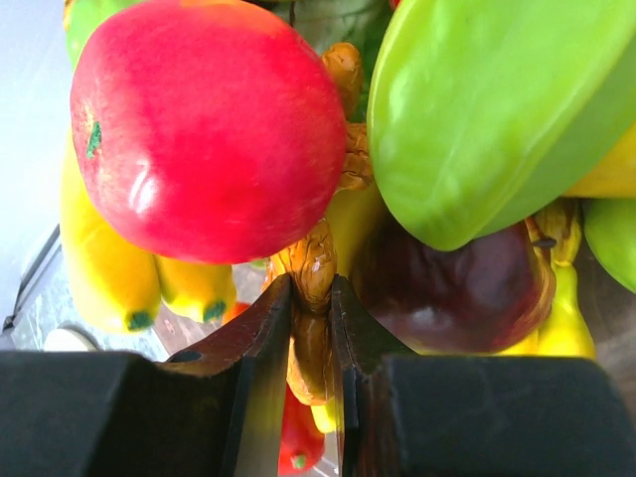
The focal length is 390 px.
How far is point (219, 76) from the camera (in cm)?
9.2
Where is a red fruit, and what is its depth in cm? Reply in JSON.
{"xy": [209, 116], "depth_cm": 9.2}
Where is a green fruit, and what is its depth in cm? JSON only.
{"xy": [500, 99], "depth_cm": 7.9}
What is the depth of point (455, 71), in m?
0.08
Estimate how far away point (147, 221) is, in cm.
9.8
